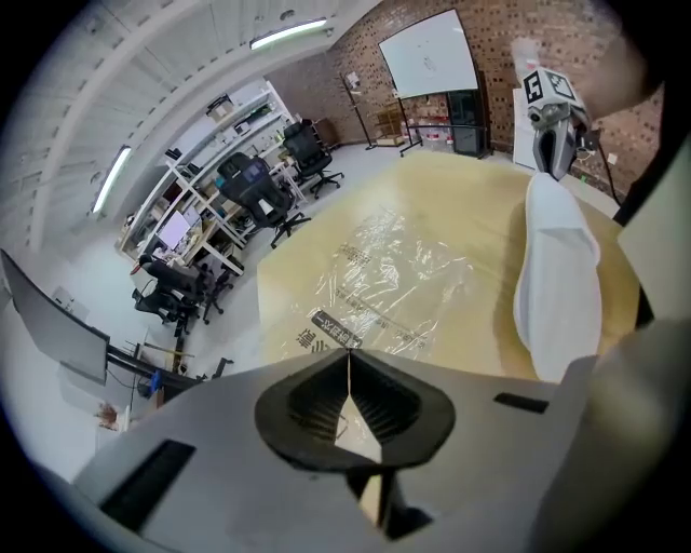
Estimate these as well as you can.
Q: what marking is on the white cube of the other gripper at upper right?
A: It has black and white square fiducial-style tag patterns on its faces.
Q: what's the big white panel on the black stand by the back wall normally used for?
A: It's a whiteboard, used for writing and drawing notes with markers.
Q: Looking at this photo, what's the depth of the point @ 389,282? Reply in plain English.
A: The point @ 389,282 appears at a camera distance of 22 cm.
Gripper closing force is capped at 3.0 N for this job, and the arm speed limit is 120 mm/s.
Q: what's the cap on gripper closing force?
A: The gripper closing force is capped at 3.0 N.
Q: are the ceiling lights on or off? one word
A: On
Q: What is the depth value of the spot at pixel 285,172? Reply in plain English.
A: Seen from the camera, the spot at pixel 285,172 lies at a depth of 213 cm.
